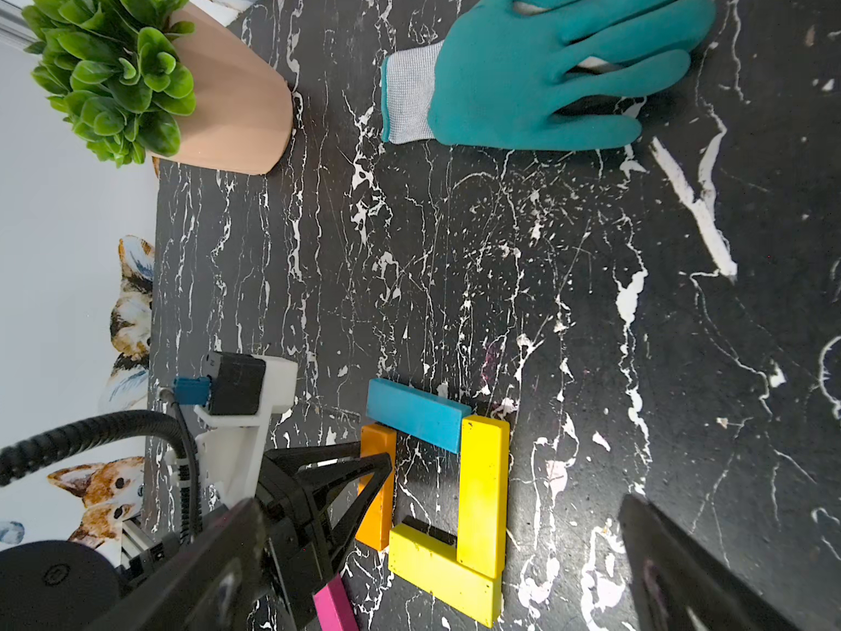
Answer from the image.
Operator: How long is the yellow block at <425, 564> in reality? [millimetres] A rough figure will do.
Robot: 91 millimetres or so.
